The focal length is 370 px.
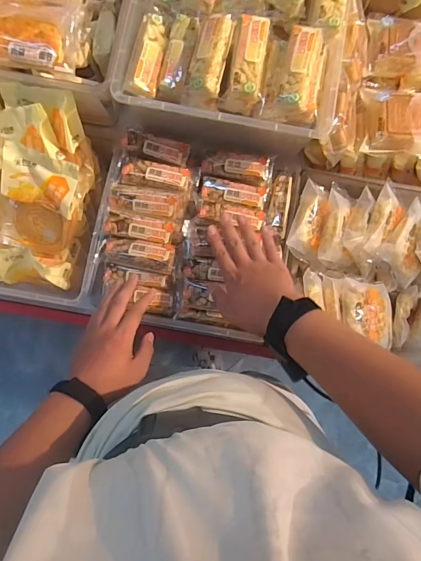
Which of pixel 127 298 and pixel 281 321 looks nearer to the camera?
pixel 281 321

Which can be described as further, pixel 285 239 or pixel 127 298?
pixel 285 239

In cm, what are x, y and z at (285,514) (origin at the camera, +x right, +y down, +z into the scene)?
(4.4, 13.7, 21.9)

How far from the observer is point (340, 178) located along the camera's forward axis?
2.034 feet

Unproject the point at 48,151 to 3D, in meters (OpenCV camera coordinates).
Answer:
(-0.239, -0.191, 0.554)

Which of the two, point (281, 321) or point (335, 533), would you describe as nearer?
point (335, 533)

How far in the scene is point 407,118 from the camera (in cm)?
55.3

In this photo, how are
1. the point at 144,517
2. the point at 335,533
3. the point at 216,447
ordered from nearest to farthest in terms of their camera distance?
the point at 335,533 < the point at 144,517 < the point at 216,447

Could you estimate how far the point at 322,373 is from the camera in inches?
15.68

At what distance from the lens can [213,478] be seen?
0.253 metres

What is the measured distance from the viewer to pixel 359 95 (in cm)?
58.9

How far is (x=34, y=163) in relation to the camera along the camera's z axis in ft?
1.764

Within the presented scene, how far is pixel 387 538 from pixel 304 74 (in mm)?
483

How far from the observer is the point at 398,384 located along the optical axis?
13.28 inches

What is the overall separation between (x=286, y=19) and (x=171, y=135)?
22.5 cm

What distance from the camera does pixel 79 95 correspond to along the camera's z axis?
531 mm

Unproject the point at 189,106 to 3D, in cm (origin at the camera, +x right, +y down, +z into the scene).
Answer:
(-2.8, -23.6, 50.6)

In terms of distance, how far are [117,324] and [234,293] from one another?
160 mm

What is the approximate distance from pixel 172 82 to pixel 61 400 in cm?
43.0

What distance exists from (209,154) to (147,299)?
0.258 meters

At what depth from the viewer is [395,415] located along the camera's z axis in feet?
1.124

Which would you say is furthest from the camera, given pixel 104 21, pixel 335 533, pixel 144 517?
pixel 104 21

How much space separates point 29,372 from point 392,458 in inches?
50.26
